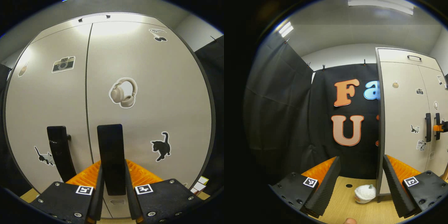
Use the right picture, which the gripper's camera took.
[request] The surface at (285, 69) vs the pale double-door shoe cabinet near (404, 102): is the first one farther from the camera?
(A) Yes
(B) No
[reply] A
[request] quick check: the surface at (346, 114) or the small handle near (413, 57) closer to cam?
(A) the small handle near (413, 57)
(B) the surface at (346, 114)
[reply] A
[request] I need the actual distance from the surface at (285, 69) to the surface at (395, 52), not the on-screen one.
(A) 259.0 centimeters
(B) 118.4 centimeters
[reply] B
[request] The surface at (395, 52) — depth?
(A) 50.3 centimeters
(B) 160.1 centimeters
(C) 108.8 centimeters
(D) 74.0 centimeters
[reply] A
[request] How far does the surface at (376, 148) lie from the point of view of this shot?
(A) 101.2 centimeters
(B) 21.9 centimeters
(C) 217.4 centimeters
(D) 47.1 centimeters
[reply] A
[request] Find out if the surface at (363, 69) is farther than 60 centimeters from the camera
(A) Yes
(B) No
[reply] A
